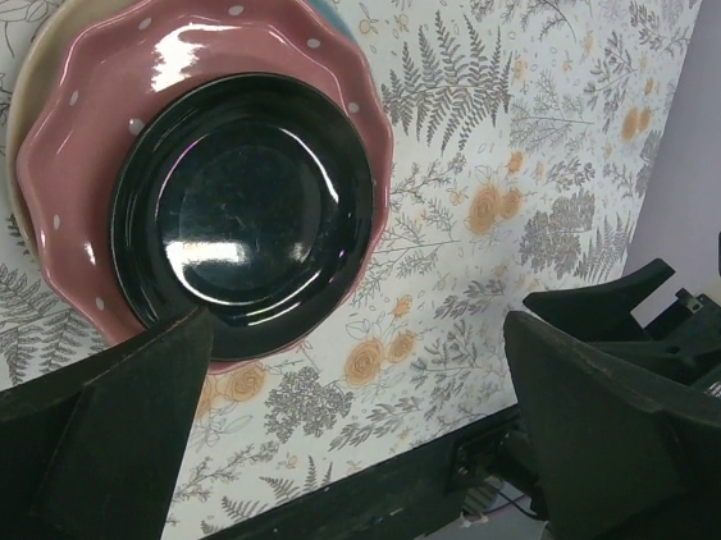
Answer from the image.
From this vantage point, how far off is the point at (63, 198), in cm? 20.6 cm
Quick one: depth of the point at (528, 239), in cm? 51.2 cm
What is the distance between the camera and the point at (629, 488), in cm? 8.1 cm
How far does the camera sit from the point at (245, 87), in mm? 228 mm
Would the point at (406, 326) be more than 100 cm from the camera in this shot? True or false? False
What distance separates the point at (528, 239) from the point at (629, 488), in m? 0.455 m
